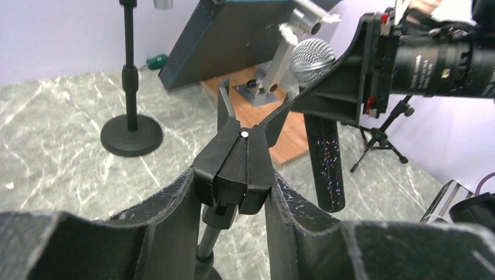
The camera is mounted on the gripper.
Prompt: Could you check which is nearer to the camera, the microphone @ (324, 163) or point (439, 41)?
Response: point (439, 41)

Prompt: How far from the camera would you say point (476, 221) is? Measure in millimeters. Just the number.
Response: 379

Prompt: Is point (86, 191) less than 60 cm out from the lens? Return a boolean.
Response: True

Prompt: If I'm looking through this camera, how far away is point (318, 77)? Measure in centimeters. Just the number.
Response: 26.8

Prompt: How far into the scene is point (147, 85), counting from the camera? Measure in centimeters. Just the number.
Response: 61.6

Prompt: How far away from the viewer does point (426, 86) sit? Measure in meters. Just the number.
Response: 0.228

